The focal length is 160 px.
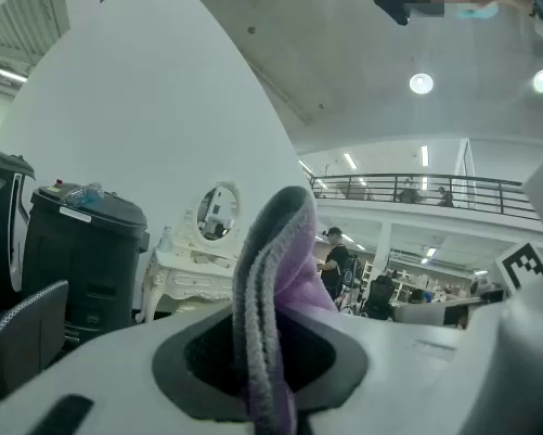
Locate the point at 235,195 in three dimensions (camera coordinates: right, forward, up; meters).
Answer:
(-0.383, 1.733, 0.238)

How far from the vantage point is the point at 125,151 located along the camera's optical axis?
37.38 inches

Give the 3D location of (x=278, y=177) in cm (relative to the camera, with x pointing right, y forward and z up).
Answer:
(9.3, 218.9, 54.1)

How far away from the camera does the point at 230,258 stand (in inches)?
64.36

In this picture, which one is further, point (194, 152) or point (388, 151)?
point (388, 151)

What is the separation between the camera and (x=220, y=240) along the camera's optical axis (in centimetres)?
166.2

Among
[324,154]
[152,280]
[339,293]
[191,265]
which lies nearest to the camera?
[152,280]

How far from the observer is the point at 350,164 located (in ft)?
18.64

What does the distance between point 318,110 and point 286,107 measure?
3.569 ft

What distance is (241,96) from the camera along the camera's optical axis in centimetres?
165.4

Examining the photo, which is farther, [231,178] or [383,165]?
[383,165]

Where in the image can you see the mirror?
(219, 210)

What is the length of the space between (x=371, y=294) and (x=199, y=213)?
11.929 ft

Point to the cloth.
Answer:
[274,305]

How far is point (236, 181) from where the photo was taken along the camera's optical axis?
173.0 centimetres

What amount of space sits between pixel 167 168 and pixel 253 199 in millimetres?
997

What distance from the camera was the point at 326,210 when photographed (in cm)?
478.9

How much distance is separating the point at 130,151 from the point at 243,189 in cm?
117.0

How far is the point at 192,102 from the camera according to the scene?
127.9 centimetres
